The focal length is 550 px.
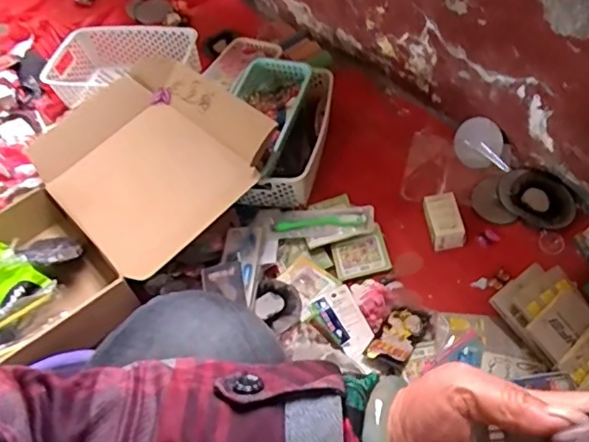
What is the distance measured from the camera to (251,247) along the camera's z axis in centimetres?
94.2

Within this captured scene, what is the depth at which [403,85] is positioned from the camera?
1.10 meters

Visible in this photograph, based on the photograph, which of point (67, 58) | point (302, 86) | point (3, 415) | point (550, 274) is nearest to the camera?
point (3, 415)

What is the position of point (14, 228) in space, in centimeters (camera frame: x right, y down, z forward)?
(-51.1, 1.3, 110.5)

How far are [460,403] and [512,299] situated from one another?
1.807 ft

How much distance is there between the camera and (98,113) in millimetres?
1132

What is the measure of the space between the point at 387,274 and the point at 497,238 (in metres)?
0.20

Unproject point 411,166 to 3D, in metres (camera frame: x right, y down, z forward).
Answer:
(0.218, -0.101, 1.006)

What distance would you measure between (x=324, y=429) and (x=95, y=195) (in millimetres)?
864

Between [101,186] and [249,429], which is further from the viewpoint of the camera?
[101,186]

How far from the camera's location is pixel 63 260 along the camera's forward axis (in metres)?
0.97

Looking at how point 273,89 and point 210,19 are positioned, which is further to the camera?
point 210,19

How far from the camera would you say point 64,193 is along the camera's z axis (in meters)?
1.08

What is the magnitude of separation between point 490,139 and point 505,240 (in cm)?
19.6

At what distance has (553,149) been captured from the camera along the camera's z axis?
34.81 inches

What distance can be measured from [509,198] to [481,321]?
0.787 feet

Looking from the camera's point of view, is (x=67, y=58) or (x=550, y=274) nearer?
(x=550, y=274)

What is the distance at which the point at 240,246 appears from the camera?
93.9cm

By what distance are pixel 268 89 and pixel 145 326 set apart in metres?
0.76

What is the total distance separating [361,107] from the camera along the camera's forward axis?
42.53 inches

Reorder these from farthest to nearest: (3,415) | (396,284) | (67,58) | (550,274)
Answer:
1. (67,58)
2. (396,284)
3. (550,274)
4. (3,415)

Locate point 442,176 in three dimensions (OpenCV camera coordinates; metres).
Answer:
(0.271, -0.081, 0.984)

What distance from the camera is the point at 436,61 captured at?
0.97 m
